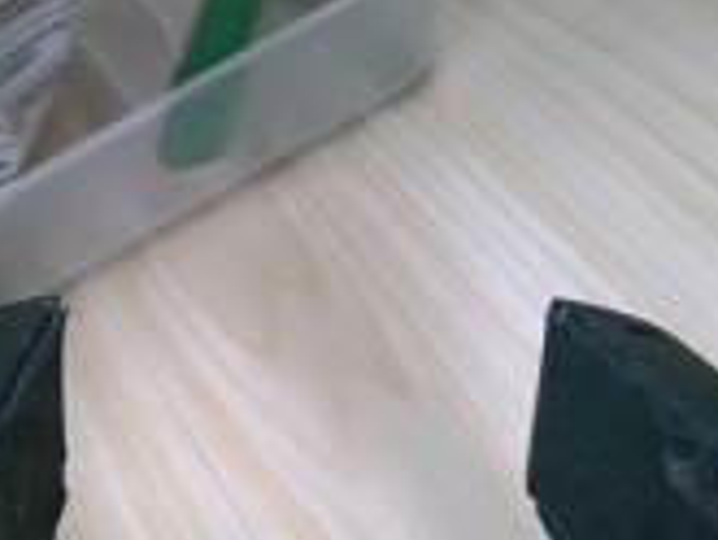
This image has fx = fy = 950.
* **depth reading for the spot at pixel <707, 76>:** 28.3 cm.
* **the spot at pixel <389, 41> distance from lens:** 27.1 cm.
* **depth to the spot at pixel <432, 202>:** 27.1 cm.
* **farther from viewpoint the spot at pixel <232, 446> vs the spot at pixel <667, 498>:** The spot at pixel <232, 446>.
